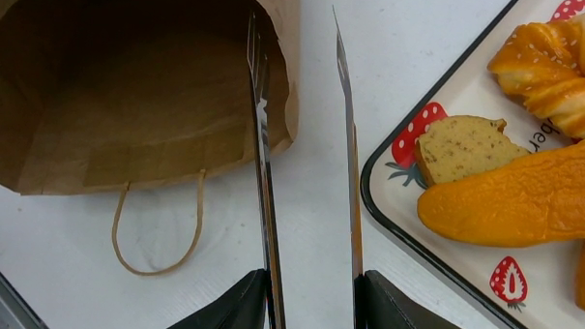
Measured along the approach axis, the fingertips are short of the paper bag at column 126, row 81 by 26.9 centimetres.
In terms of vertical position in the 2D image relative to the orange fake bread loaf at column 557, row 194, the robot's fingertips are further down.
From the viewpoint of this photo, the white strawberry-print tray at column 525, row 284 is 31.3 centimetres away.
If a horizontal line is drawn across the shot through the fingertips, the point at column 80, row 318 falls below it.
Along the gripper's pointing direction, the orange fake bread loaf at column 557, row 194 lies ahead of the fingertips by 8.9 centimetres.
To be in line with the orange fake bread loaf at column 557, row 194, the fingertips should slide 16.1 centimetres to the right.
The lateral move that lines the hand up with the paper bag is 19.4 centimetres to the left.
